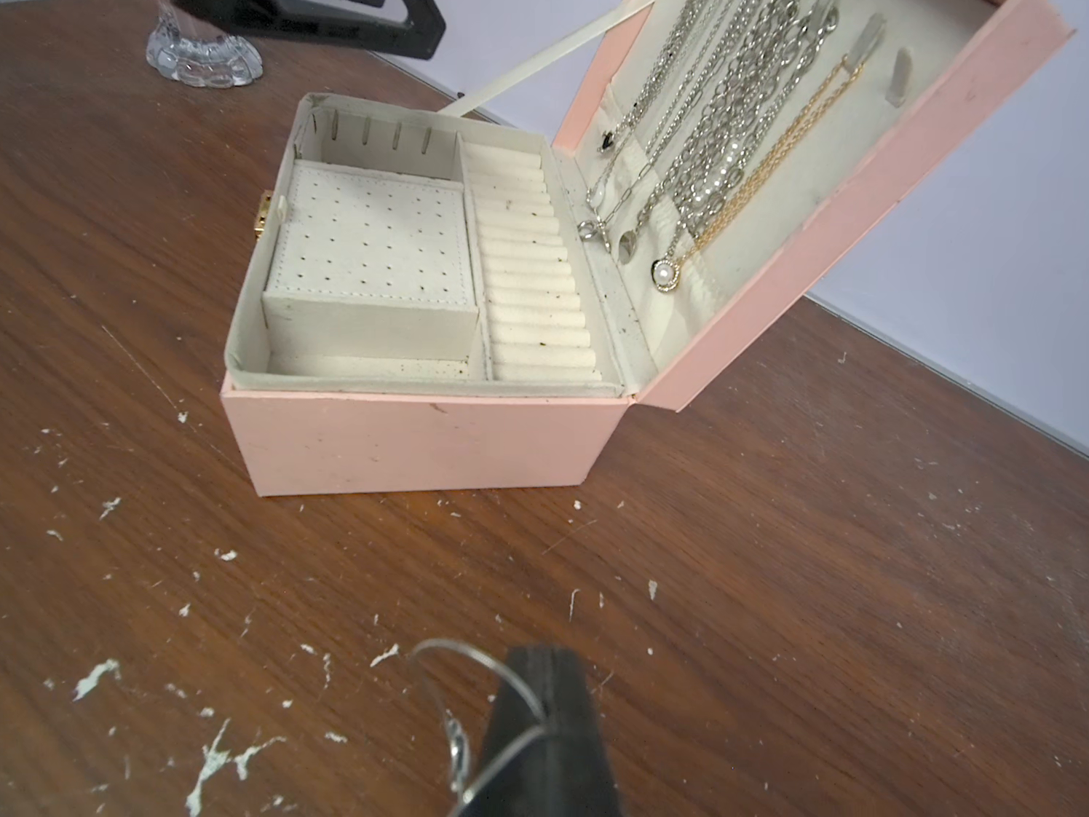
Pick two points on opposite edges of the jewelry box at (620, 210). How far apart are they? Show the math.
Real size: about 29.5 cm
Edges: (222, 388), (1058, 15)
Apparent size = sqrt((1058 - 222)^2 + (388 - 15)^2) = 915 px
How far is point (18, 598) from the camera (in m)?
0.200
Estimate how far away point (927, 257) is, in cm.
44.6
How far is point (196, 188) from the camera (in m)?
0.380
